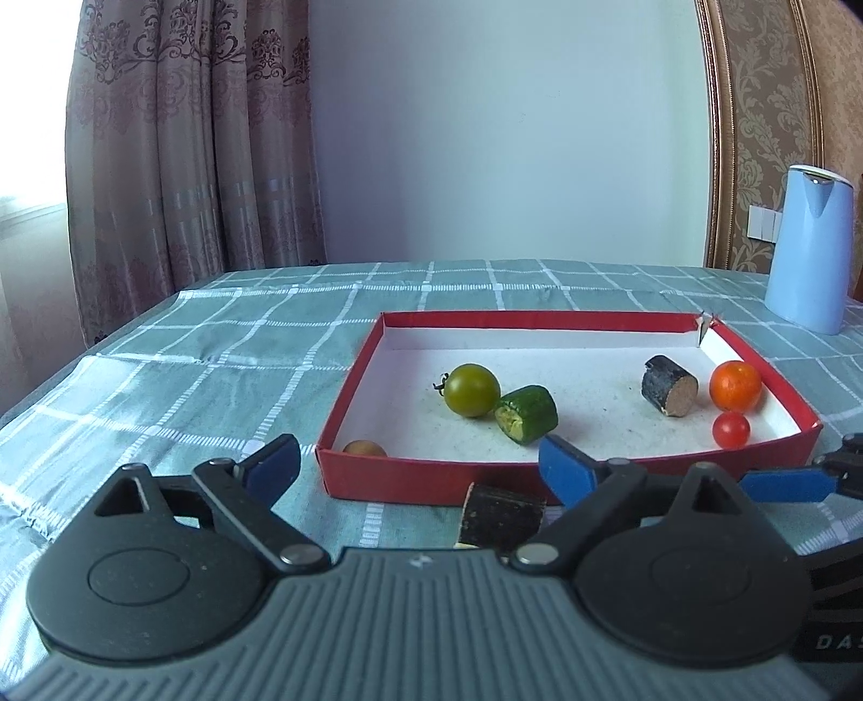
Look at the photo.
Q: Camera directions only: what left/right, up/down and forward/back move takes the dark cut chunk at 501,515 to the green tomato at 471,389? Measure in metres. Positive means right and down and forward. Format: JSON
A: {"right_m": -0.001, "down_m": -0.041, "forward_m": 0.097}
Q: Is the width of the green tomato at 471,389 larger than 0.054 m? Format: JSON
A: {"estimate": false}
